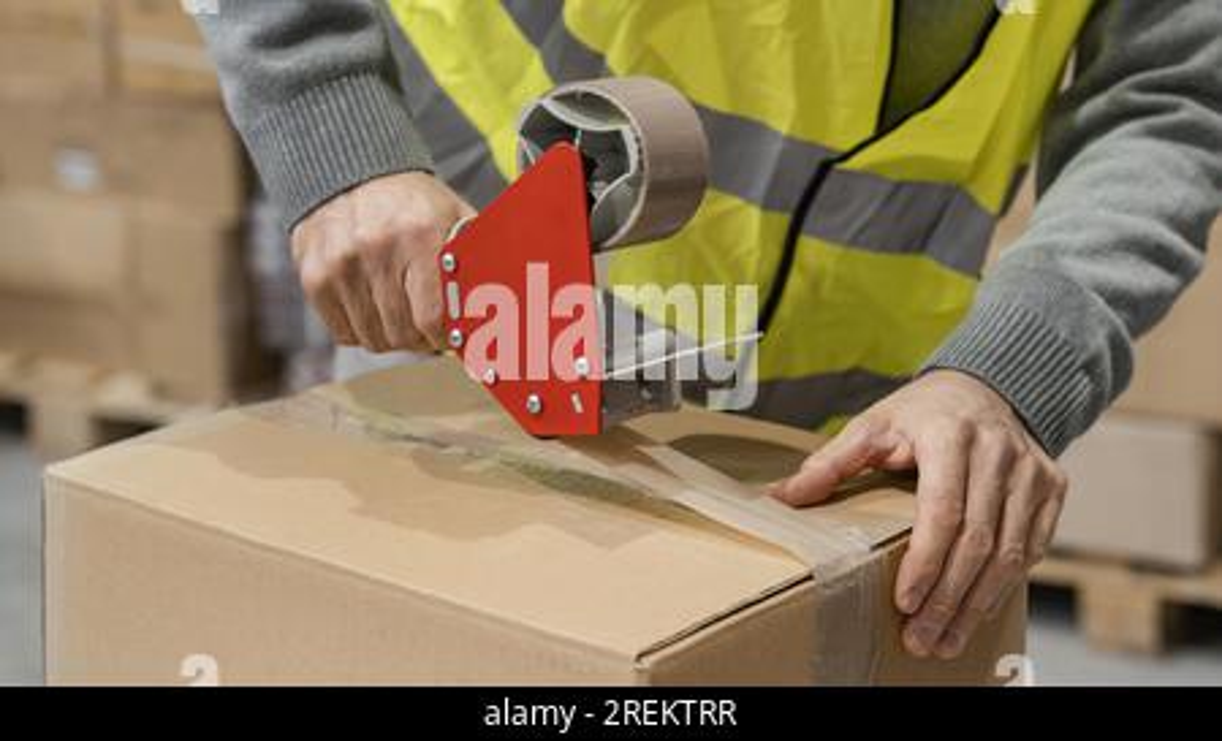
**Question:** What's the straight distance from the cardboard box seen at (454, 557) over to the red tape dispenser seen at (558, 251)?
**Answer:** 0.6 feet

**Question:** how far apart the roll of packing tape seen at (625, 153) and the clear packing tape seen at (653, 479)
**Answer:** 0.6 feet

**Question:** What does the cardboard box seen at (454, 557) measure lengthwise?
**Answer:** 1.8 feet

